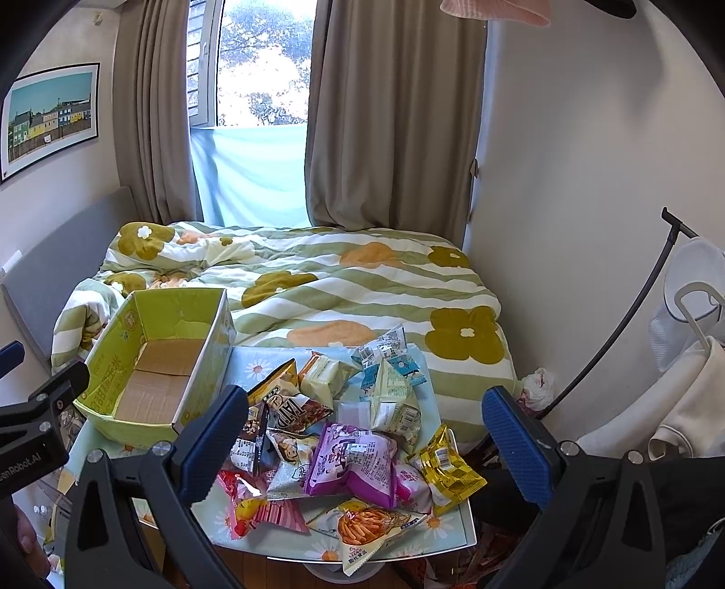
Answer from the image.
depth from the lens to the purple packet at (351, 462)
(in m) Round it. 0.29 m
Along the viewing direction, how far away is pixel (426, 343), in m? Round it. 0.83 m
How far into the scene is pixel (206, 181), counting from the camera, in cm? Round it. 142 cm
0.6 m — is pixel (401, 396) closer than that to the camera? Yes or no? Yes
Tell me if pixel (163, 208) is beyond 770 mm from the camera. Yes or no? Yes
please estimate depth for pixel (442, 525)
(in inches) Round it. 11 in
